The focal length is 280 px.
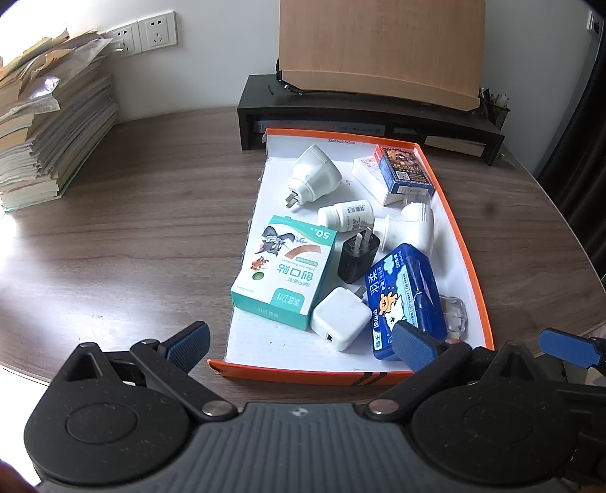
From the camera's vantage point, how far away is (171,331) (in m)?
0.244

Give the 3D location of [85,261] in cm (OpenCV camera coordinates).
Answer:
(-28.0, 0.3, 28.6)

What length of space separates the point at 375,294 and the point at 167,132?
503 mm

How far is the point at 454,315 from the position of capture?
240 mm

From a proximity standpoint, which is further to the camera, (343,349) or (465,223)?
(465,223)

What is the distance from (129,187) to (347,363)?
398 millimetres

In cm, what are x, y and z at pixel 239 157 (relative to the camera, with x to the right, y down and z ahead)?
(-10.0, -16.2, 42.2)

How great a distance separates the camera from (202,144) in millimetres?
449

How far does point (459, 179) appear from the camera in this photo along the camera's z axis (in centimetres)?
42.3

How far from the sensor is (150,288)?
10.69 inches

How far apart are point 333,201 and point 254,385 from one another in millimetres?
240

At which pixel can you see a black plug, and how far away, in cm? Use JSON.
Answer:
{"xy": [356, 256], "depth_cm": 25.4}

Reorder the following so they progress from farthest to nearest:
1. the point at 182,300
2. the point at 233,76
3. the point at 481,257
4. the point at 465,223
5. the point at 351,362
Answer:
1. the point at 233,76
2. the point at 465,223
3. the point at 481,257
4. the point at 182,300
5. the point at 351,362

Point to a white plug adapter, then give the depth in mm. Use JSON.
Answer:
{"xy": [313, 176], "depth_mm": 323}

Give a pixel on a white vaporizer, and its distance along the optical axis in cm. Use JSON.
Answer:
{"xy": [409, 230], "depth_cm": 26.9}

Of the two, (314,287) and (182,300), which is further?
(182,300)

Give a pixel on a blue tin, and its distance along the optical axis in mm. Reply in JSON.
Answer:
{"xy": [403, 299], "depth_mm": 214}

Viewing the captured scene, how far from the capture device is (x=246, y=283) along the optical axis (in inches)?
9.53

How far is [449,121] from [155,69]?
24.07 inches

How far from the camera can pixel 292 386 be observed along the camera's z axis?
21.9cm

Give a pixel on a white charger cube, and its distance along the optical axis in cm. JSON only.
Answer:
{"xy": [341, 322], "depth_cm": 22.6}

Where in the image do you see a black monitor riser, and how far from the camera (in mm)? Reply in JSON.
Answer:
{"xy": [371, 114], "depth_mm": 395}

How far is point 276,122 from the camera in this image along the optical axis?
1.370ft
